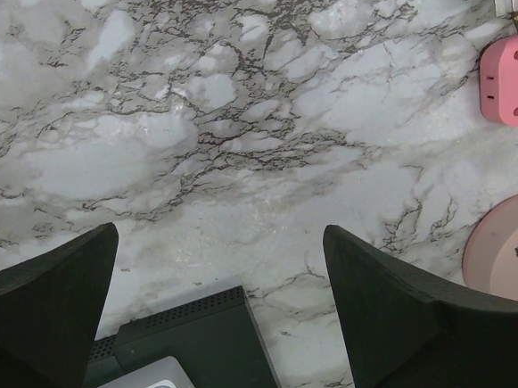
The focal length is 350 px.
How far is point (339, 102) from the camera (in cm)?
23.4
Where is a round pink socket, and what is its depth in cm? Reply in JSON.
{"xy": [491, 252], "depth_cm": 24.4}
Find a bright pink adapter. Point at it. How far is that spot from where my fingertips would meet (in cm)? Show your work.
Where the fingertips would meet: pixel (219, 232), depth ≈ 14.9 cm
Bright pink adapter: pixel (498, 62), depth ≈ 21.4 cm
Forward = object depth − fingertip depth = 21.4 − 14.9 = 6.5 cm
Right of the fingertips ≈ 17.0 cm
Down from the fingertips ≈ -9.6 cm
Distance = √(forward² + right² + down²) = √(6.5² + 17.0² + (-9.6)²) = 20.6 cm
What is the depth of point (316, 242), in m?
0.26
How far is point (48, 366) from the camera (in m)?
0.10
